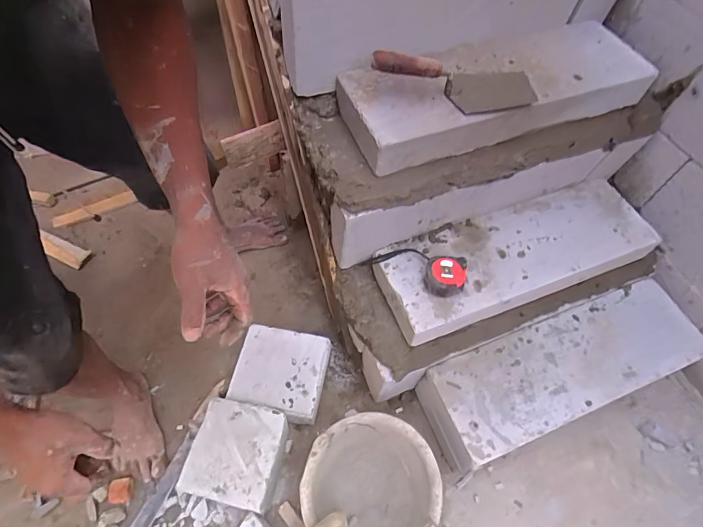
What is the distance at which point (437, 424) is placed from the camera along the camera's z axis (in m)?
0.92

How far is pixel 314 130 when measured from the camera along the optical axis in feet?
2.68

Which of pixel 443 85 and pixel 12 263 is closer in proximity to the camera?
pixel 12 263

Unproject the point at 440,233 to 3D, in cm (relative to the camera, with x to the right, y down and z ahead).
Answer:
(19.9, -6.8, 90.8)

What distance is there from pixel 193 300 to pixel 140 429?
2.119 feet

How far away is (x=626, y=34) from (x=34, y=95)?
1.21 meters

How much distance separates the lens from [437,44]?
2.710 ft

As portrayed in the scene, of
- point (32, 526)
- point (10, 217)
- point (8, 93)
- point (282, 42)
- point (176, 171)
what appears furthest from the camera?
point (32, 526)

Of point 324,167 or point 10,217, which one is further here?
point 324,167

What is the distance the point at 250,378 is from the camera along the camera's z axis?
36.76 inches

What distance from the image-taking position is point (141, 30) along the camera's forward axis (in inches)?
15.82

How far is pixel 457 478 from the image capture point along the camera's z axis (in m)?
0.92

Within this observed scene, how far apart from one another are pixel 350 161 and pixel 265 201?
0.62 meters

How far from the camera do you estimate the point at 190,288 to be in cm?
44.3

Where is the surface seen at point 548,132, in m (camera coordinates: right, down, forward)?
(0.413, -0.275, 0.848)

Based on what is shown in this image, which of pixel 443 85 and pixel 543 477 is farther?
pixel 543 477

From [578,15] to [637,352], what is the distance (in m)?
0.78

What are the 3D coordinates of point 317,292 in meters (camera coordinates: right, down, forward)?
(-0.095, 0.081, 1.141)

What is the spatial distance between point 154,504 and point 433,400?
2.083 feet

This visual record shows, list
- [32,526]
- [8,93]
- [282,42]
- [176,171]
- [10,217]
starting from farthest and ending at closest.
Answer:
[32,526] > [282,42] > [10,217] > [8,93] > [176,171]

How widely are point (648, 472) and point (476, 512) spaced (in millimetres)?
433

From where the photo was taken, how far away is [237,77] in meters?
1.21

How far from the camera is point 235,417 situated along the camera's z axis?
875 mm
